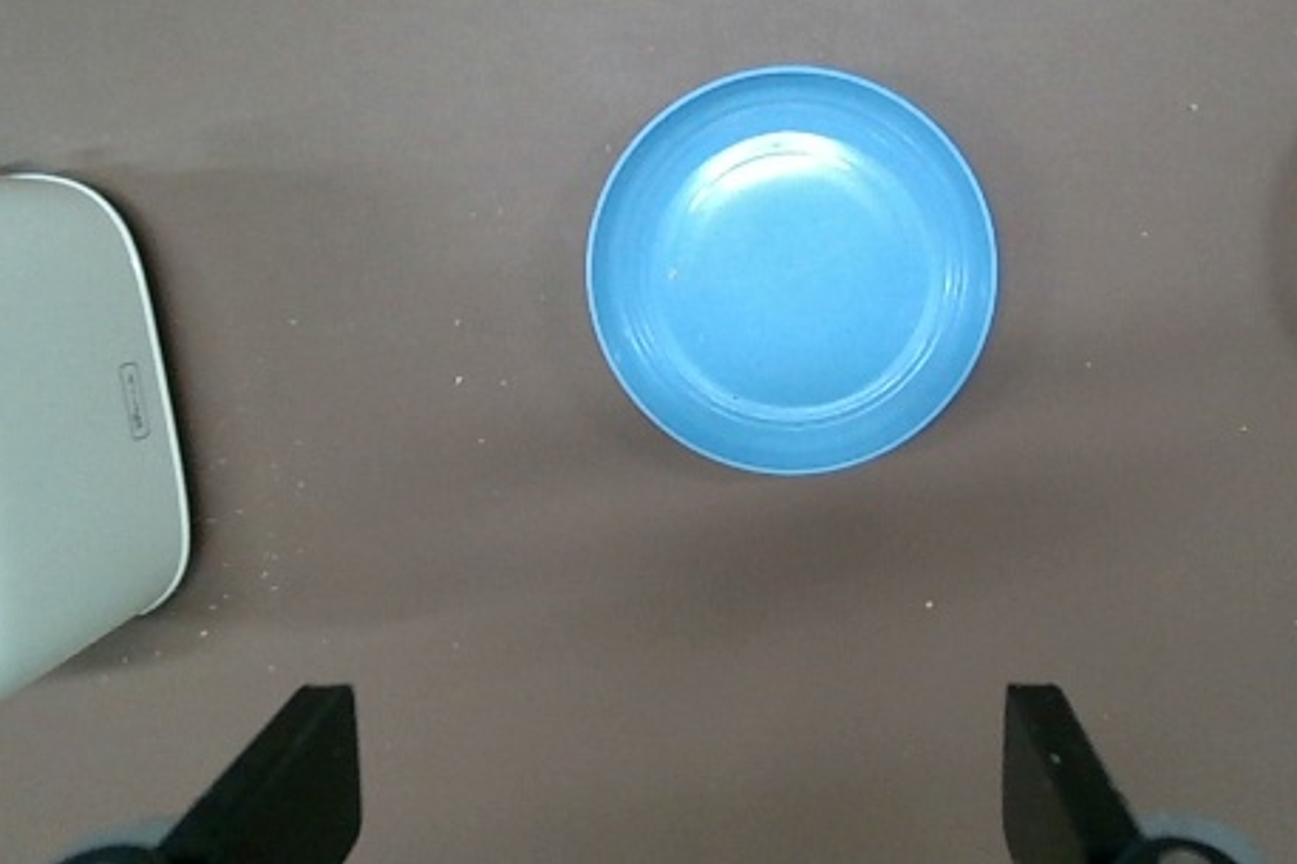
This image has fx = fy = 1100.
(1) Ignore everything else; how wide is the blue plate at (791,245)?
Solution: Around 19.9 centimetres, I'd say.
